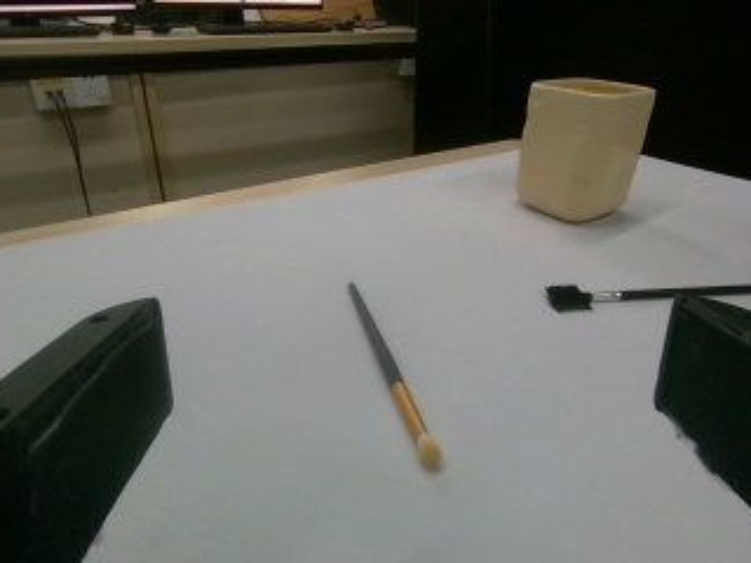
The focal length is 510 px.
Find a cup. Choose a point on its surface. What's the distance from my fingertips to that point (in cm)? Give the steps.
Where the fingertips would meet: at (405, 315), depth ≈ 11.4 cm
Cup: at (587, 111), depth ≈ 40.3 cm
Forward = object depth − fingertip depth = 40.3 − 11.4 = 28.9 cm
Right of the fingertips ≈ 17.0 cm
Down from the fingertips ≈ -14.3 cm
Distance = √(forward² + right² + down²) = √(28.9² + 17.0² + (-14.3)²) = 36.5 cm
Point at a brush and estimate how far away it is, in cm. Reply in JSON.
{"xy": [428, 451], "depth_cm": 21.4}
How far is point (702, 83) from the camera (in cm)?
101.2
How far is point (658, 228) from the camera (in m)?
0.45
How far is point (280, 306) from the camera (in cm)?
32.5
